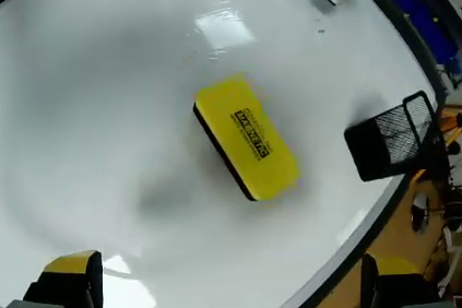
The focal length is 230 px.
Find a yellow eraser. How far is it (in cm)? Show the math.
Position in the image: (261, 163)
Endpoints: (213, 85), (279, 192)
Span in pixels = sqrt((279 - 213)^2 + (192 - 85)^2) = 126 px
Real span: about 10.9 cm
Depth = focal length * real span / span in pixels = 230 * 10.9 / 126 = 19.9 cm
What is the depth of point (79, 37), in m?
0.195
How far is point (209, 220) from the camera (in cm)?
19.6
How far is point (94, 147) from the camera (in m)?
0.180
